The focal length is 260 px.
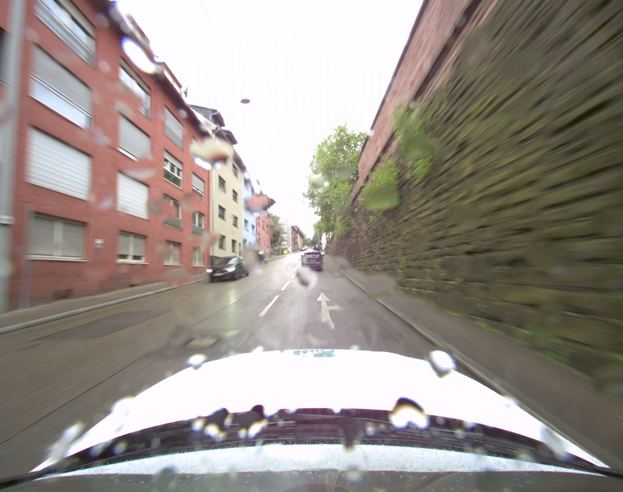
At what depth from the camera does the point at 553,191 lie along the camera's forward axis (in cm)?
371

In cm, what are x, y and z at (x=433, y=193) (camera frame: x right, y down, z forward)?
(370, -158, 784)

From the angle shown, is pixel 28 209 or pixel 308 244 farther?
pixel 308 244

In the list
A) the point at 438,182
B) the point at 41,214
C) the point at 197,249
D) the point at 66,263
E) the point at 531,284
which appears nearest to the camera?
the point at 531,284

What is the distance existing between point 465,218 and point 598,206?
9.49ft

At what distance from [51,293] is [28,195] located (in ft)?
10.5

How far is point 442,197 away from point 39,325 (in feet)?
35.7

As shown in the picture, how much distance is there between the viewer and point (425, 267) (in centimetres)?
757

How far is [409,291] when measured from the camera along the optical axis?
8466 millimetres

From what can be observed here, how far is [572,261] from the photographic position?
3239 millimetres

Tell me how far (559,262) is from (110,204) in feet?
47.5

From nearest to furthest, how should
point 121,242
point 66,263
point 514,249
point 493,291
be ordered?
point 514,249, point 493,291, point 66,263, point 121,242

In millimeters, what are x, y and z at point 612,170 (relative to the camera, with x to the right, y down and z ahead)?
(3463, -855, 2986)

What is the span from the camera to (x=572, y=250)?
3235mm

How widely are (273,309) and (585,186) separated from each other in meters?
6.29

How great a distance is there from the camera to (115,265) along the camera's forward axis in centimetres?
1138

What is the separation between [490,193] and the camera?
5154 millimetres

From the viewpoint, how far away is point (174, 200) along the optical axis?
16.6 metres

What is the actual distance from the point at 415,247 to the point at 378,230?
5348mm

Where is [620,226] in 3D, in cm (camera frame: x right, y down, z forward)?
(348, -22, 291)

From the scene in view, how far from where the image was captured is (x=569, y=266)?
3250 millimetres

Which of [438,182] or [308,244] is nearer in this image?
[438,182]

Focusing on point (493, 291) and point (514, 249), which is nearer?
point (514, 249)
